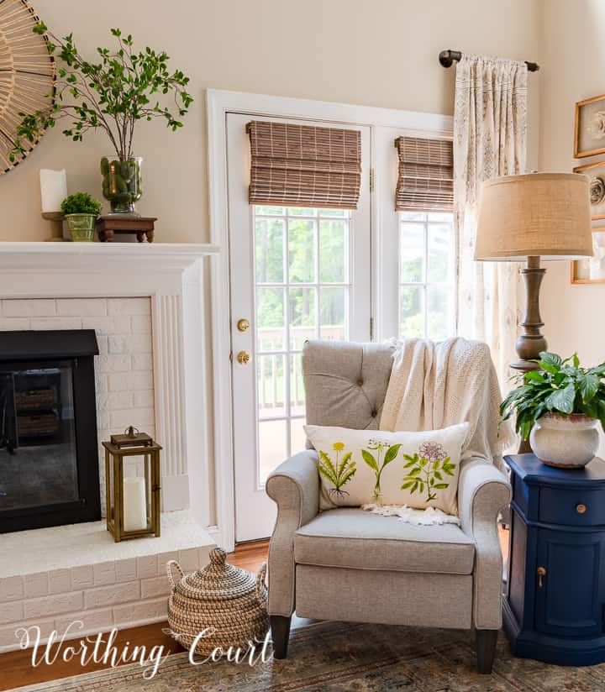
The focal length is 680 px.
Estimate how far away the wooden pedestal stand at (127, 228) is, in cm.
272.1
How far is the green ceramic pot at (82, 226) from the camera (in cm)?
263.9
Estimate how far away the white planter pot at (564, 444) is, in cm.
223.8
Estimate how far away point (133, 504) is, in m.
2.588
